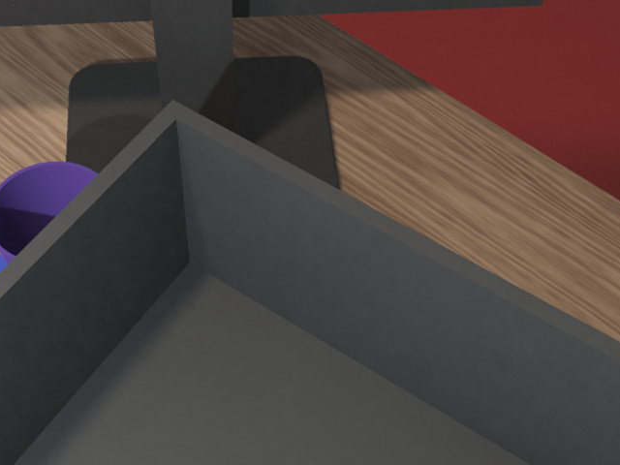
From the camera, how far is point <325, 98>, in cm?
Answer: 86.7
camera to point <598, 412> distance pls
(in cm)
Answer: 59.4
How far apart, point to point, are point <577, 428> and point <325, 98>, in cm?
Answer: 37.5
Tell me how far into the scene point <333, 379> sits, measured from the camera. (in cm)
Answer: 71.8
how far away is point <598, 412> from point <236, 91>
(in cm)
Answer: 42.4
